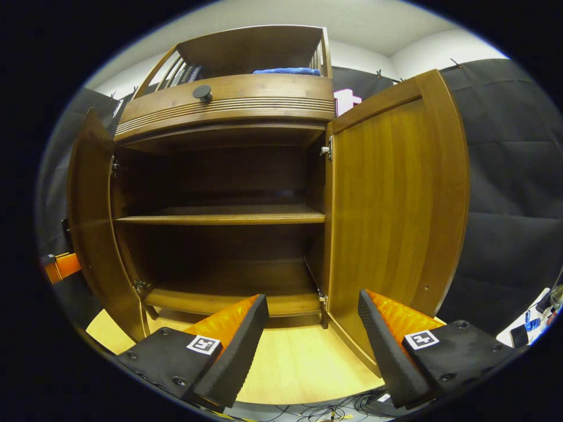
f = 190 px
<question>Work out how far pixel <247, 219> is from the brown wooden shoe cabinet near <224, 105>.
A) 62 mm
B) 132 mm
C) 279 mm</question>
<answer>C</answer>
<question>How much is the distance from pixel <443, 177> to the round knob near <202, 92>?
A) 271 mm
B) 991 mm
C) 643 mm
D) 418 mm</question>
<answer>D</answer>
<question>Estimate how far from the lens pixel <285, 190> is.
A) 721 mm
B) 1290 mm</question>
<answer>A</answer>
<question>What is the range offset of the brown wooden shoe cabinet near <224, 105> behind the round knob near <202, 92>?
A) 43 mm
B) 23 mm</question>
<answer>A</answer>
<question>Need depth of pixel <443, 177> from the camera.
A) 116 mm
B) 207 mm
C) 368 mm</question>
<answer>A</answer>
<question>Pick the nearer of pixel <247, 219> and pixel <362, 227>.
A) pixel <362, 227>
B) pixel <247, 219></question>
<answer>A</answer>
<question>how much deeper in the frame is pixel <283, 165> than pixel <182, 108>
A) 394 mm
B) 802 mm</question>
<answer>A</answer>
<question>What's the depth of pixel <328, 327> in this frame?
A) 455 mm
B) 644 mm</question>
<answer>A</answer>
